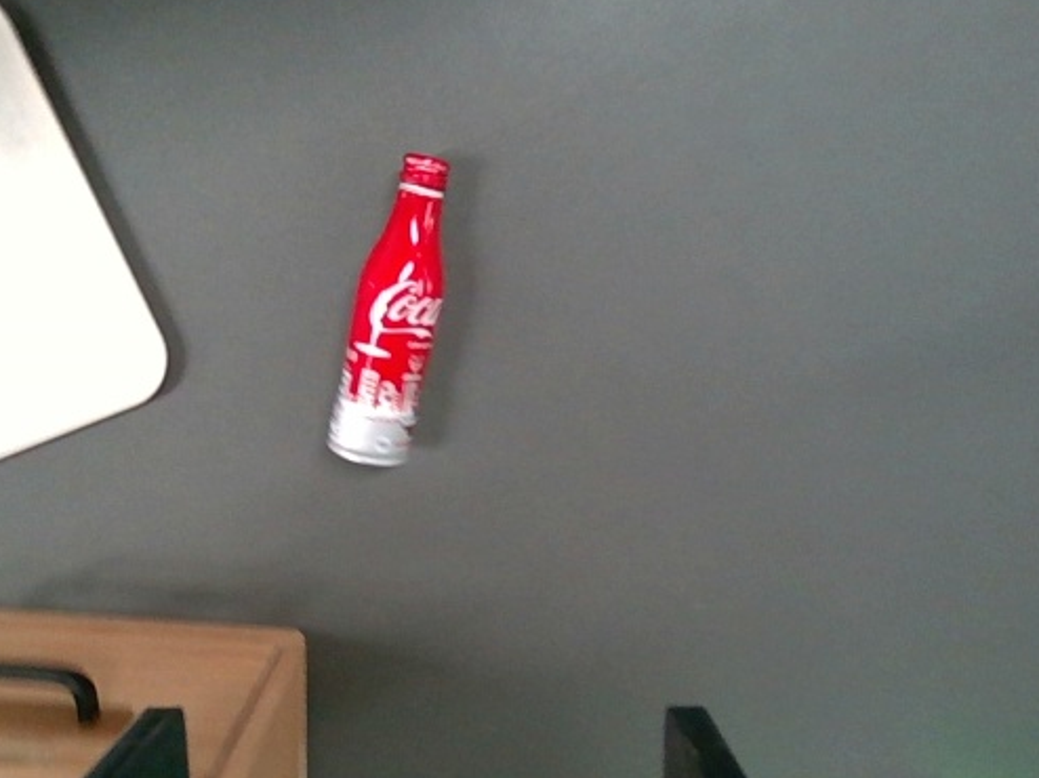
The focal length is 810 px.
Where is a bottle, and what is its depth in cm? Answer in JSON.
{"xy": [400, 295], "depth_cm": 47.6}
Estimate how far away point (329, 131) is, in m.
0.50
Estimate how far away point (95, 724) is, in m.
0.46
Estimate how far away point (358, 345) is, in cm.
48.7
